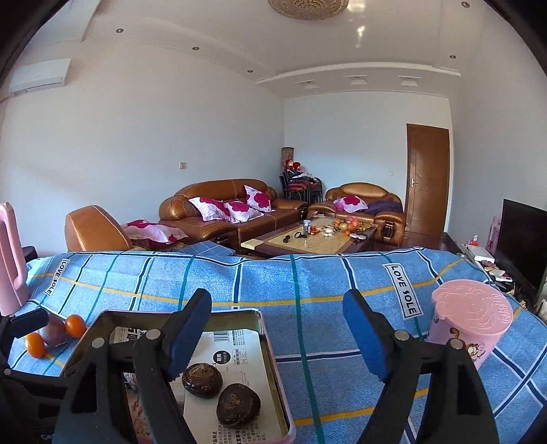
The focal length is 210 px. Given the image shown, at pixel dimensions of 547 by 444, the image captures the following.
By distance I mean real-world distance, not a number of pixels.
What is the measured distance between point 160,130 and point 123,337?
2602 millimetres

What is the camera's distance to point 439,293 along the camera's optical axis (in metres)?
0.160

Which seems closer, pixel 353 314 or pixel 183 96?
pixel 353 314

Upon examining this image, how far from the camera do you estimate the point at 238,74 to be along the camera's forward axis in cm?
279.8

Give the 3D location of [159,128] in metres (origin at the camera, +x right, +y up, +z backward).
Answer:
(-1.396, 1.287, -2.008)

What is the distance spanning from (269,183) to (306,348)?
13.014ft

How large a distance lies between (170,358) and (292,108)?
486.2cm

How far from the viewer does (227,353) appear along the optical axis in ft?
0.648

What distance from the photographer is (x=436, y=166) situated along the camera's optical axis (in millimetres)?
2908

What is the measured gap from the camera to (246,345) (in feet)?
0.688

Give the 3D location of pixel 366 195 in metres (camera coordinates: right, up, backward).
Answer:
(1.535, 0.673, -3.298)

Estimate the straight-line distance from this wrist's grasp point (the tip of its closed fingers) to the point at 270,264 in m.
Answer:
0.165

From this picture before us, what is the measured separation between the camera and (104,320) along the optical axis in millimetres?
172

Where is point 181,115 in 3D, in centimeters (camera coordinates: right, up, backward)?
(-123.0, 155.1, -220.3)

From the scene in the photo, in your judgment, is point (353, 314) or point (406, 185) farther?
point (406, 185)

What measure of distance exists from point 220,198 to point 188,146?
85.5 centimetres

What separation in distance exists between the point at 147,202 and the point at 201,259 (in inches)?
90.12

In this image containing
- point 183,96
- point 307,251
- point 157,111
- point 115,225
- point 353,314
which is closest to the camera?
point 353,314

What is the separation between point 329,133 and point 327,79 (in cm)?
114.5

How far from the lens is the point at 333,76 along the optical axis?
279.2 cm

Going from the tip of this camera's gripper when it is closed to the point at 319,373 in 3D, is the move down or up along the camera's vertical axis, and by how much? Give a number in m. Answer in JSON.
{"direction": "down", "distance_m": 0.102}

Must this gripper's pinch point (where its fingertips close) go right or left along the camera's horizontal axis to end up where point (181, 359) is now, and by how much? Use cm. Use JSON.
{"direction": "left", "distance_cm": 4.1}

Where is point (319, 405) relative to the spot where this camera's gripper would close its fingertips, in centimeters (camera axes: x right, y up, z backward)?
(3.7, -11.2, -0.6)

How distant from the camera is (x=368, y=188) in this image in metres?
3.329

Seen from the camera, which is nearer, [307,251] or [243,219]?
[307,251]

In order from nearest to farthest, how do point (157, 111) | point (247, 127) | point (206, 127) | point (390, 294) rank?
point (390, 294)
point (157, 111)
point (206, 127)
point (247, 127)

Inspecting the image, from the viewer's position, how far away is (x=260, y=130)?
11.725ft
